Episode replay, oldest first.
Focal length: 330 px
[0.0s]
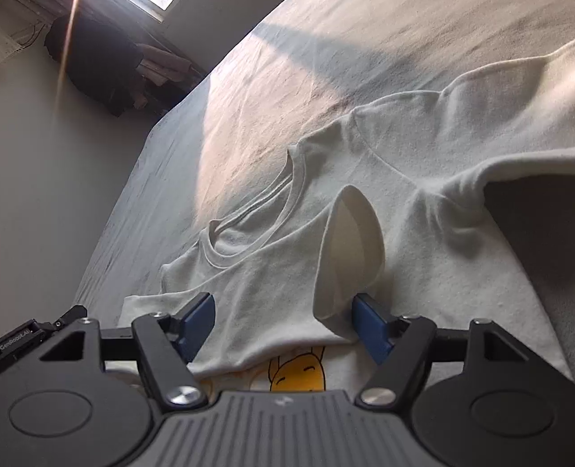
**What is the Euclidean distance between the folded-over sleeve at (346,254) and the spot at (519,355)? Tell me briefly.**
Around 8.5 cm, point to point.

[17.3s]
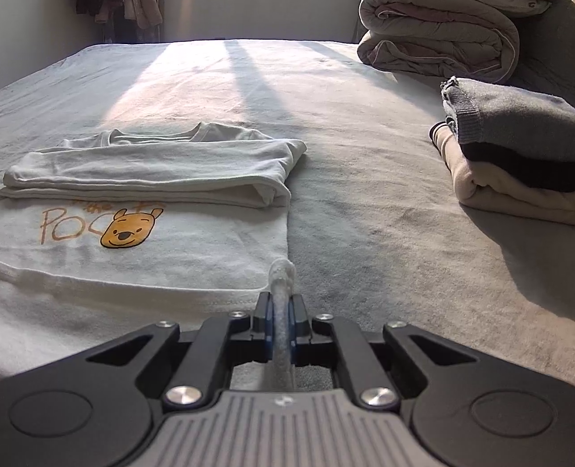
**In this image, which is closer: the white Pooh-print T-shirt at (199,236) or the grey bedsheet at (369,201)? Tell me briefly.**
Going with the white Pooh-print T-shirt.

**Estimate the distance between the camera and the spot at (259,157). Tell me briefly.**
Depth: 33.8 cm.

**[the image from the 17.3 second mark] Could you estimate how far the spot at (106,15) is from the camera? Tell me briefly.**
About 181.7 cm from the camera.

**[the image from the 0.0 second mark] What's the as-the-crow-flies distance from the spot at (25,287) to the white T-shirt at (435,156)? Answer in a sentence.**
My estimate is 190.4 cm.

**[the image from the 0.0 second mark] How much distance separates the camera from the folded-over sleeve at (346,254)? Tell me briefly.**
Close to 14.1 cm.

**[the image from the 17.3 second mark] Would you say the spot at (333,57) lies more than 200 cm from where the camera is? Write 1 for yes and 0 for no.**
0

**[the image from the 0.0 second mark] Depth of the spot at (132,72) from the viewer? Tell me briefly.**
Maybe 201.6 cm.

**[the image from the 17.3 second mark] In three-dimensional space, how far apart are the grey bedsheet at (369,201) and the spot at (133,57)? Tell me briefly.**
approx 118.5 cm

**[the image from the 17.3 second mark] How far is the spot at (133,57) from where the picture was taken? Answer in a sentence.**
That's 104.5 cm.

